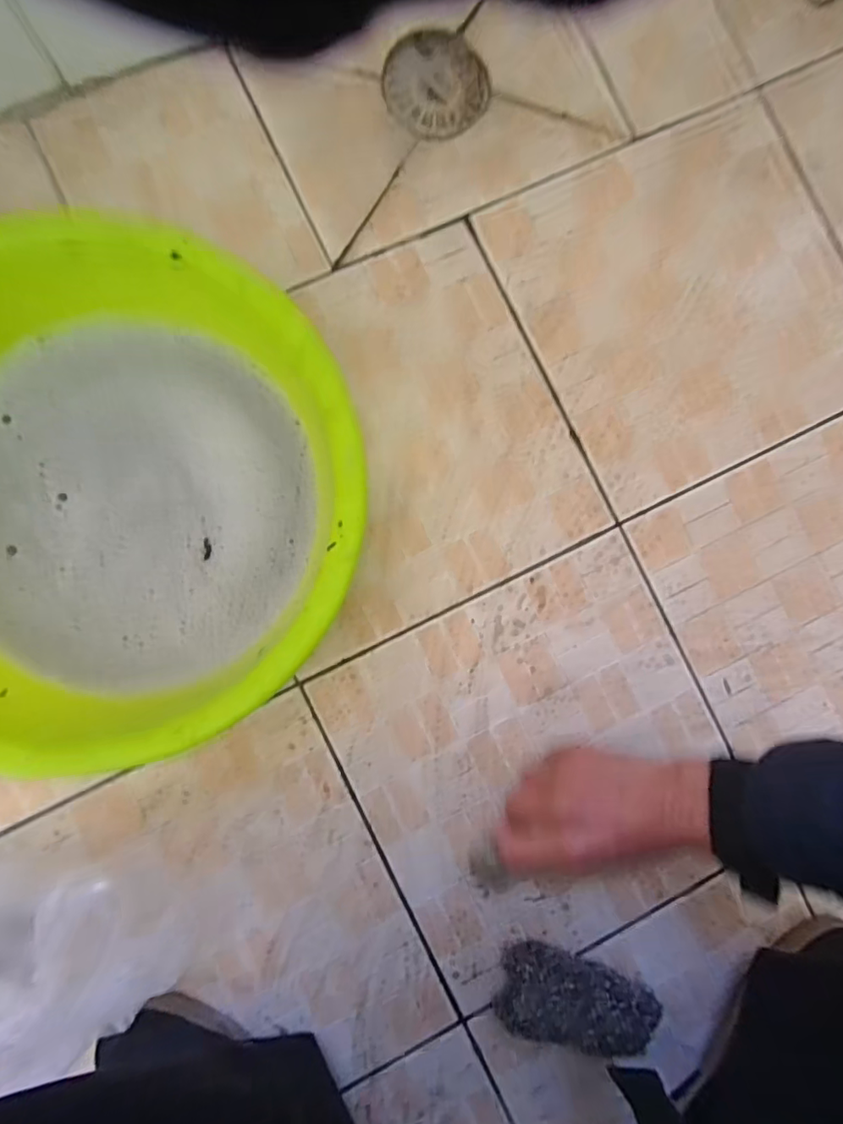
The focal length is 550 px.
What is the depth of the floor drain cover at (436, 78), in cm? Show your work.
Endpoints: (435, 28), (435, 141)
True span: about 10.3 cm
Span in pixels = 141 - 28 = 113 px
Depth = focal length * true span / span in pixels = 550 * 10.3 / 113 = 50.1 cm
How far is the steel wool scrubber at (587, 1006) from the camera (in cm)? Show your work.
Endpoints: (500, 963), (661, 1020)
True span: about 13.3 cm
Span in pixels = sqrt((661 - 500)^2 + (1020 - 963)^2) = 171 px
Depth = focal length * true span / span in pixels = 550 * 13.3 / 171 = 42.8 cm
